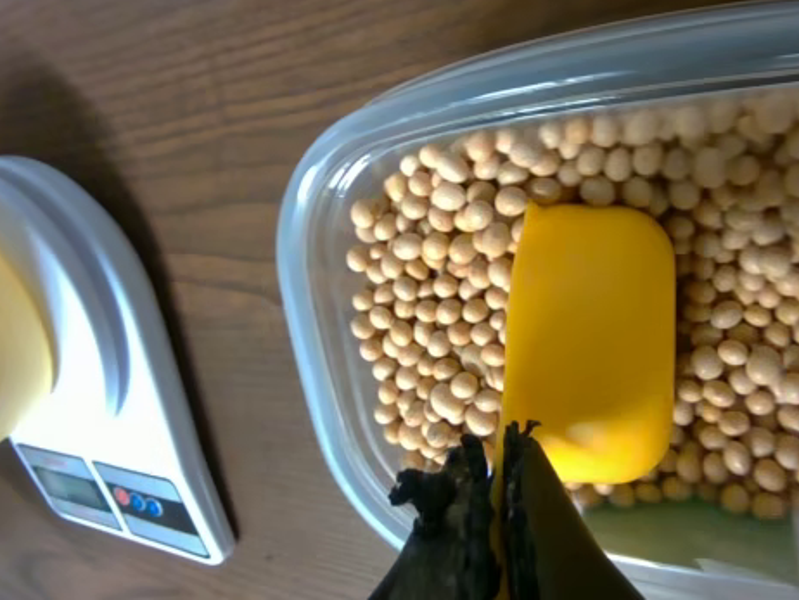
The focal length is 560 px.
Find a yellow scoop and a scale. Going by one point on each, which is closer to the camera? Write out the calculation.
Yellow scoop: pixel (592, 296), depth ≈ 11.2 cm
Scale: pixel (108, 450), depth ≈ 29.1 cm
Compare the depths: 11.2 < 29.1
Closer: yellow scoop
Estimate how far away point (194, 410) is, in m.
0.287
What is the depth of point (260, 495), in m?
0.286
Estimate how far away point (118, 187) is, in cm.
25.8
